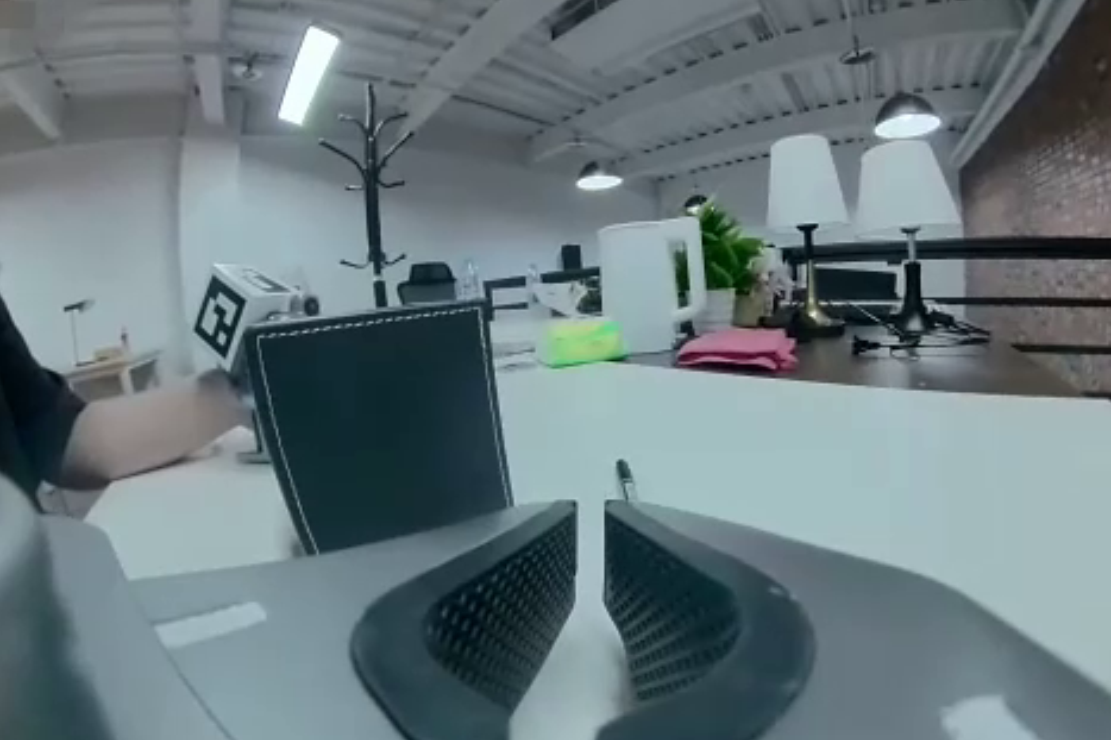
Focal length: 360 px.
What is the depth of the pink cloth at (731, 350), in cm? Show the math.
Real size ≈ 16.4 cm
Endpoints: (679, 350), (793, 350)
Apparent size = 793 - 679 = 114 px
Distance = focal length * real size / apparent size = 360 * 16.4 / 114 = 51.8 cm
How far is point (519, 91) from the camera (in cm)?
336.3
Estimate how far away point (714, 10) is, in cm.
193.3
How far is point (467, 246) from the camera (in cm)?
396.3
